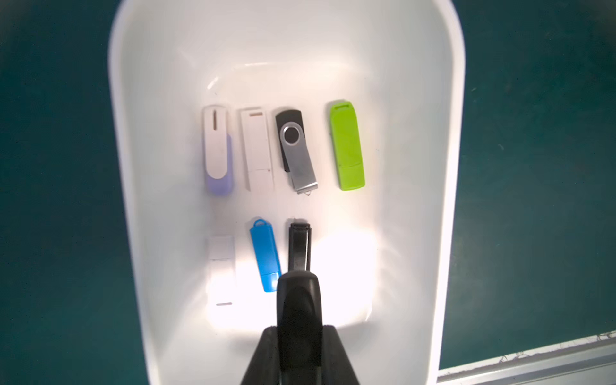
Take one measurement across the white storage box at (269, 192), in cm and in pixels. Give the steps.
Real size ≈ 17.5 cm
Edge pixels: (123, 192), (454, 192)
Size in pixels = 454 − 123 = 331 px
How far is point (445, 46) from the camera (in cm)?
9.9
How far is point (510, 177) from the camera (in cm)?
17.3
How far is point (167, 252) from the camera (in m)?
0.13
